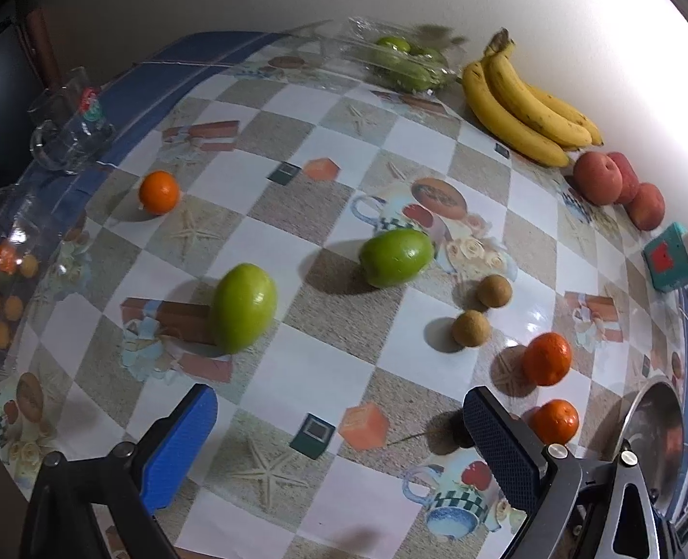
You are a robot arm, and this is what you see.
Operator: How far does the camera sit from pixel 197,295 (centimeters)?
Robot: 18.9 cm
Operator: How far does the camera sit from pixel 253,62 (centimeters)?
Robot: 32.8 cm
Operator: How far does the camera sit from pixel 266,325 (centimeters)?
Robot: 16.8 cm
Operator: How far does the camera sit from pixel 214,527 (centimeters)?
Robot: 12.5 cm
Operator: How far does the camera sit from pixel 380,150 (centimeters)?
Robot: 26.0 cm
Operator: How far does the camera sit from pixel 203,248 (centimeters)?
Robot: 20.4 cm
